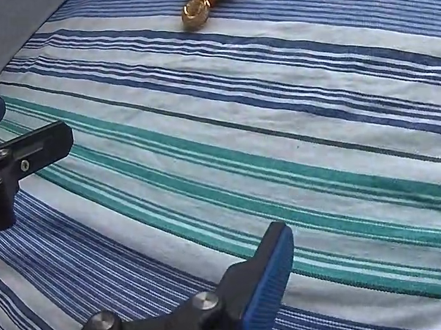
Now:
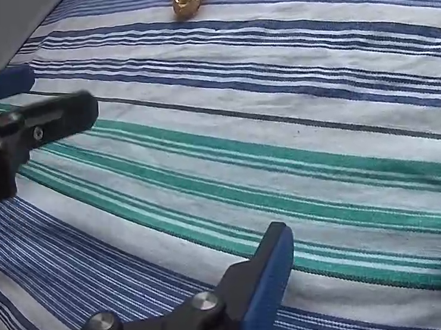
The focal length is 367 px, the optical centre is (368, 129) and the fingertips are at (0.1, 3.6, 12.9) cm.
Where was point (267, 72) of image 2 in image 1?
[270, 88]
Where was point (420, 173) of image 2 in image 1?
[406, 191]
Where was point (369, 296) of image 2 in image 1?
[357, 298]
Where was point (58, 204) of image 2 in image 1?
[64, 200]
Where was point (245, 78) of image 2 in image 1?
[249, 93]
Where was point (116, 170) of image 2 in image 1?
[123, 172]
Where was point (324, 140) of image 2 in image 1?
[321, 156]
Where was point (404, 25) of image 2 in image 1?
[399, 52]
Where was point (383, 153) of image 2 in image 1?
[374, 171]
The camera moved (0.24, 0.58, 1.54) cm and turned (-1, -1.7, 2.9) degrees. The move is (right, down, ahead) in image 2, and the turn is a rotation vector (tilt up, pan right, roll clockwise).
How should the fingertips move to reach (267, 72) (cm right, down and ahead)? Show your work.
In image 1: (270, 88)
Lens distortion: too large to triangulate
Depth by eye ~ 16.9 cm
Right of the camera ~ -4.8 cm
Down from the camera ~ -2.7 cm
Offset = (right, down, depth) - fingertips = (-4.8, -2.7, 16.9) - (0.1, 3.6, 12.9) = (-4.9, -6.3, 4.0) cm
Between the fingers? no
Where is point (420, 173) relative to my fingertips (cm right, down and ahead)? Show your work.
In image 1: (406, 191)
Lens distortion: small
With the camera's turn undone = (406, 191) rotated by (1, 1.7, -2.9) degrees = (420, 182)
Parallax in y = 182 - 173 = 9 px, too small to triangulate
Depth by eye ~ 13.8 cm
Right of the camera = (x - centre x) * depth / focal length = (420 - 368) * 13.8 / 367 = 2.0 cm
Down from the camera = (y - centre y) * depth / focal length = (173 - 129) * 13.8 / 367 = 1.7 cm
Offset = (right, down, depth) - fingertips = (2.0, 1.7, 13.8) - (0.1, 3.6, 12.9) = (1.9, -1.9, 0.9) cm
Between the fingers? maybe
